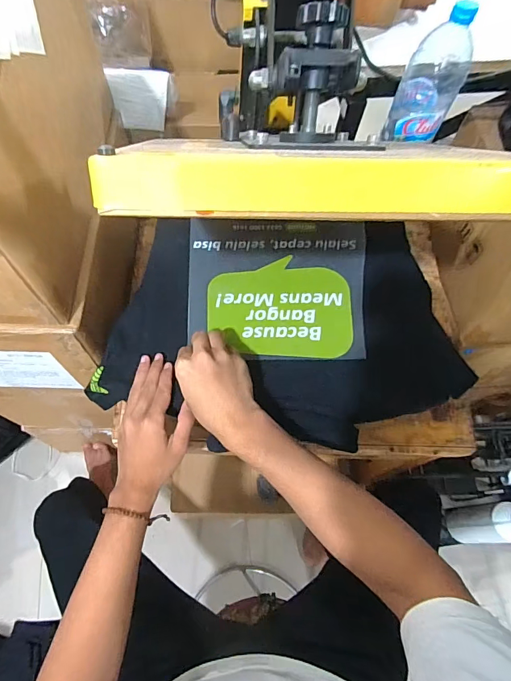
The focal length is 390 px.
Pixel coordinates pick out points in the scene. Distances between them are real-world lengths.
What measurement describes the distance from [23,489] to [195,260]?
940mm

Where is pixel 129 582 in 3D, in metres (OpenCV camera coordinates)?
(-0.135, 0.262, 0.379)

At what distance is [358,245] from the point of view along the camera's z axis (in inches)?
24.57

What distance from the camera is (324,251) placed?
617 mm

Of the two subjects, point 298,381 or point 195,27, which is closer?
point 298,381

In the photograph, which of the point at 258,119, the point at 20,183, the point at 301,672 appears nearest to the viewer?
the point at 20,183

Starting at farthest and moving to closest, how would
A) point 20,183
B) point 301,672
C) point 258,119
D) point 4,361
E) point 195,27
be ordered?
point 195,27 > point 258,119 > point 4,361 > point 301,672 > point 20,183

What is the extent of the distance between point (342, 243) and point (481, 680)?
526mm

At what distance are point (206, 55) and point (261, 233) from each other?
0.479m

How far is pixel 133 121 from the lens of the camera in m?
0.720

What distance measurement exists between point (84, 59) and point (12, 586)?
1202mm

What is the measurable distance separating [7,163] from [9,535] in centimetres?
106.3

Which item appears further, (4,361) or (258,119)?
(258,119)

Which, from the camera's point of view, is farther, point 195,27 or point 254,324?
point 195,27

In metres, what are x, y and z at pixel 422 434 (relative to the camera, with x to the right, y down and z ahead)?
(0.259, 0.152, 0.622)

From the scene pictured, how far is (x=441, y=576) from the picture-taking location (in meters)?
0.364

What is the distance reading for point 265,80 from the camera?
0.457 meters

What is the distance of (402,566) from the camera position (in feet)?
1.187

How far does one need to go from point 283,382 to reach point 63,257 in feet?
1.065

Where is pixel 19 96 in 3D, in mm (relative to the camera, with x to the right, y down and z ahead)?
(-237, -240, 398)

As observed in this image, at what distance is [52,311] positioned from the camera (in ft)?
1.510

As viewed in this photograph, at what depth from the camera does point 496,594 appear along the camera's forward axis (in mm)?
1008

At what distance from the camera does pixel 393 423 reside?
24.67 inches
